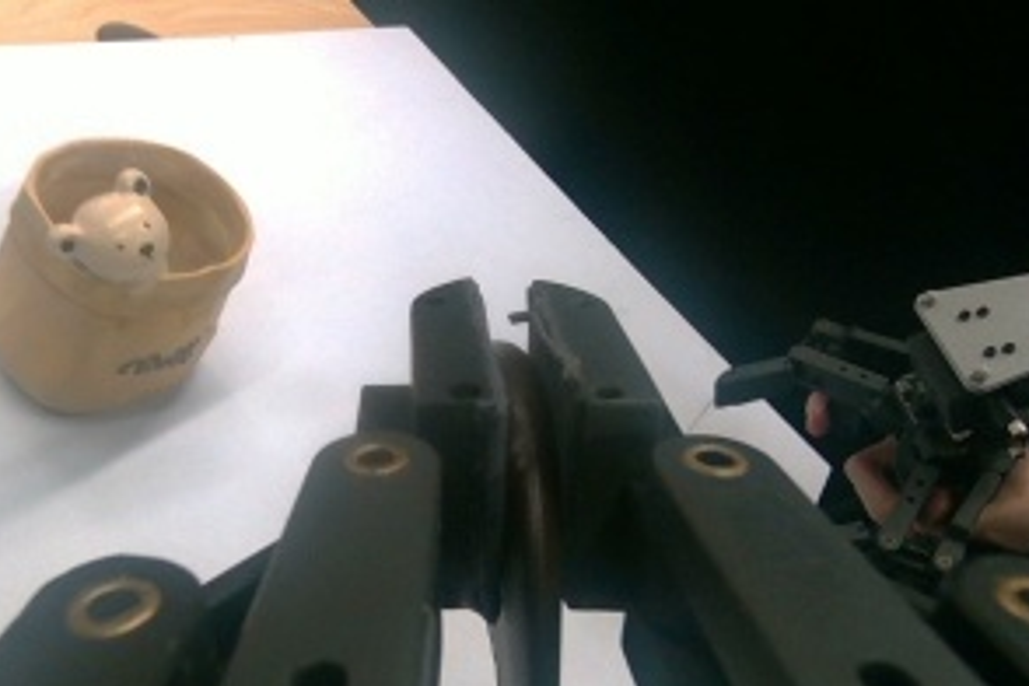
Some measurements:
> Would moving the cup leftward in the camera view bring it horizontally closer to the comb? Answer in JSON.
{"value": "no"}
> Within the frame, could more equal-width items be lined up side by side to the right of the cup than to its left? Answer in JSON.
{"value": "yes"}
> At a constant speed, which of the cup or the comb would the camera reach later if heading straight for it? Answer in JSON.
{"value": "the cup"}
